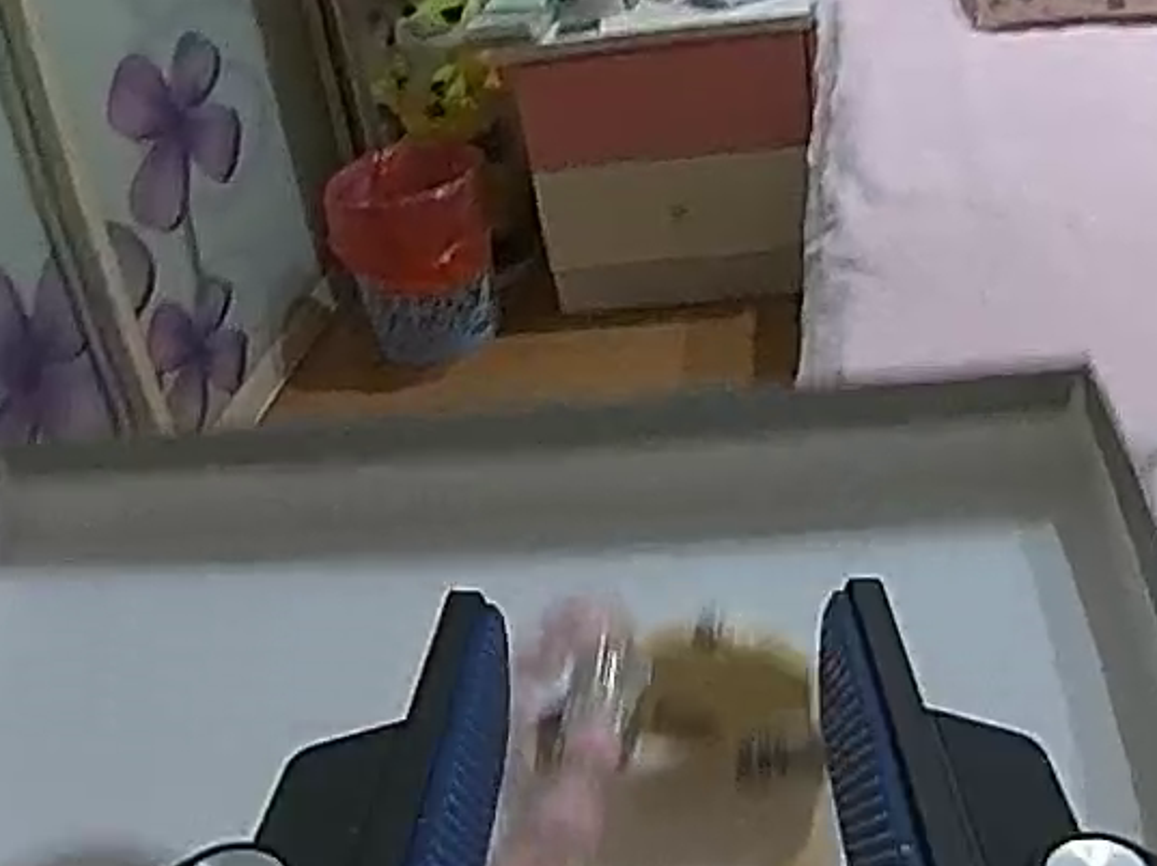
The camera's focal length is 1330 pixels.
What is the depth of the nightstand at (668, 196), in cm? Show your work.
Physical size: about 46.4 cm
Edge pixels: (650, 2), (678, 304)
Apparent size = sqrt((678 - 650)^2 + (304 - 2)^2) = 303 px
Depth = focal length * physical size / apparent size = 1330 * 46.4 / 303 = 203.7 cm
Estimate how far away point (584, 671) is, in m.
0.236
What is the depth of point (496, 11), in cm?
202.7
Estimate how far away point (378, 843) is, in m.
0.082
